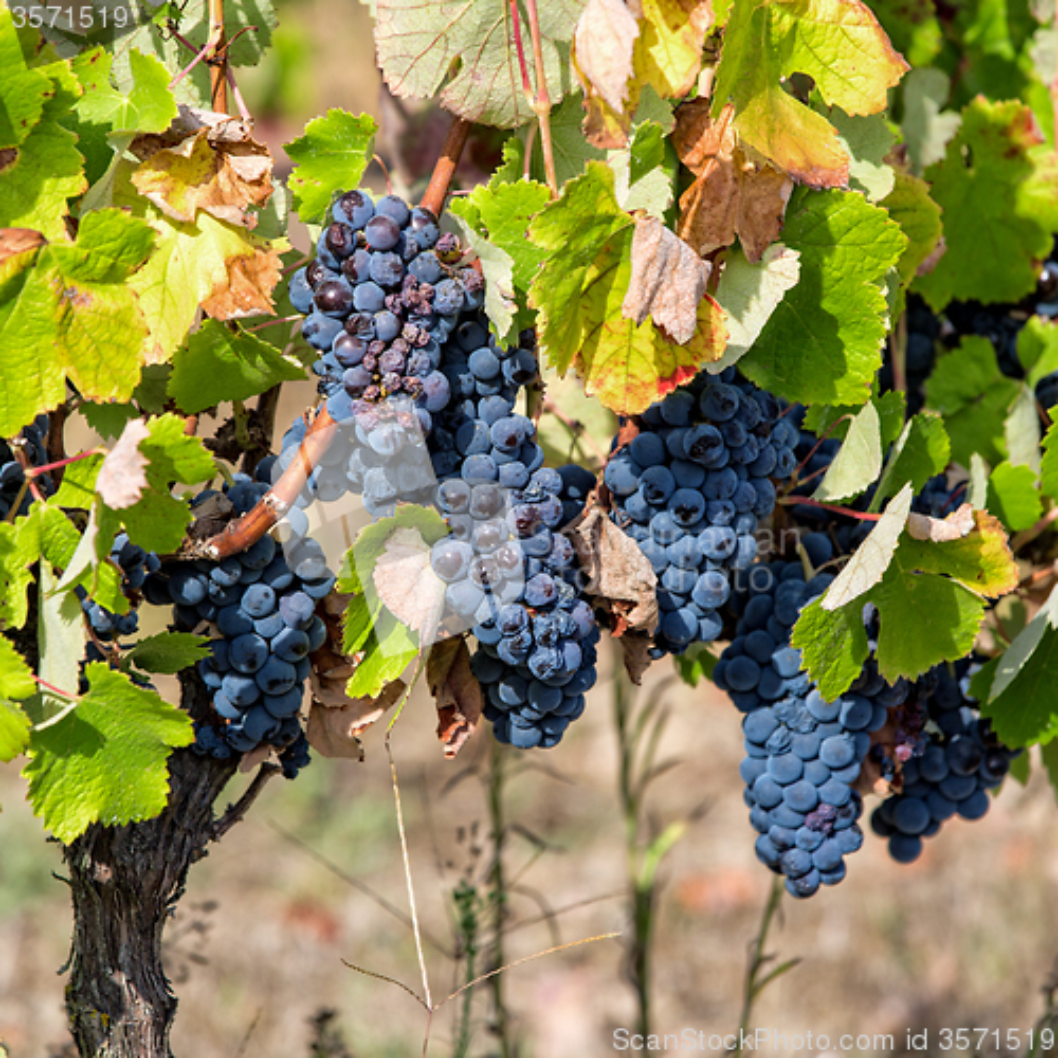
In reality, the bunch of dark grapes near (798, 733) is 3.6 in wide.
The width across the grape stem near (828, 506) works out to 0.1 in.
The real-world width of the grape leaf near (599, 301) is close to 4.2 in.
